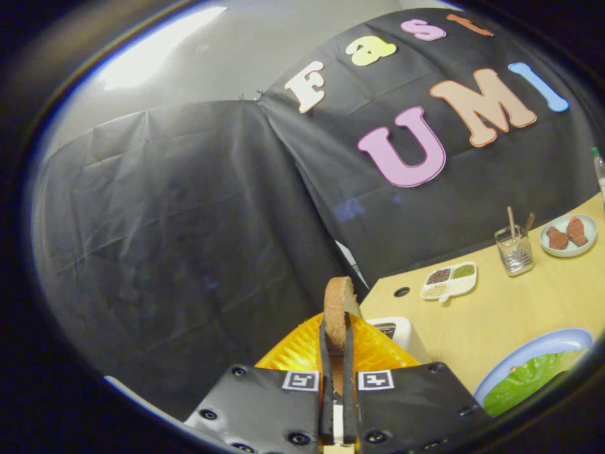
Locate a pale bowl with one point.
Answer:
[568, 235]

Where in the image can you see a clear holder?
(515, 250)

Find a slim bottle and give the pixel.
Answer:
[604,186]

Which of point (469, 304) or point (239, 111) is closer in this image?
point (469, 304)

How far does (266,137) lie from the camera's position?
40.47 inches

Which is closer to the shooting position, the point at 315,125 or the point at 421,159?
the point at 421,159

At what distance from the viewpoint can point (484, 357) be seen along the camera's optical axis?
15.8 centimetres

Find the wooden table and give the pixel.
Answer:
(530,309)

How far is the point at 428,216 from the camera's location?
70.1cm

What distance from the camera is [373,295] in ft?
2.23

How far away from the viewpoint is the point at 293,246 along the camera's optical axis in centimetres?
85.8

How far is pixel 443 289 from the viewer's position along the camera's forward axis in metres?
0.42

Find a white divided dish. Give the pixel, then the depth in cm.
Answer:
(449, 280), 44.5 cm

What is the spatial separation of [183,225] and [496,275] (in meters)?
0.95

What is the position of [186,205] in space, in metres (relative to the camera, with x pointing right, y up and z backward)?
(-0.426, 0.092, -0.663)

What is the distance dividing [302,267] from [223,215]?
0.39m

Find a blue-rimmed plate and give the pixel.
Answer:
(545,346)

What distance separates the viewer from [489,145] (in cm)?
45.0

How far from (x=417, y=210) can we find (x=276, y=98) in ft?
3.67

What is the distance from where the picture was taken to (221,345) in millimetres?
517

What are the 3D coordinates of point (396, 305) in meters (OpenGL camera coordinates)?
(0.267, -0.265, -0.517)

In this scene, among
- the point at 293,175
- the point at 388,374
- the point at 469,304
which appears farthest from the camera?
the point at 293,175

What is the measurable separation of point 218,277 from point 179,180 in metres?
0.44
